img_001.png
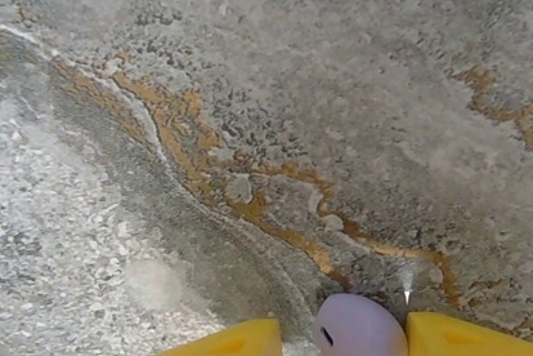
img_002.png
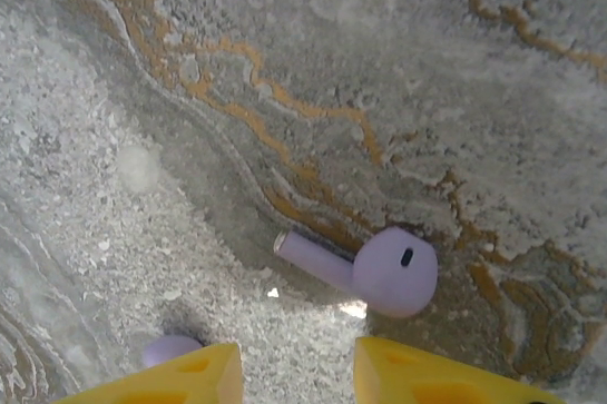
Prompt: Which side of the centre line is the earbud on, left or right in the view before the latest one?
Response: right

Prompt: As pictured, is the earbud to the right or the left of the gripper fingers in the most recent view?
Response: left

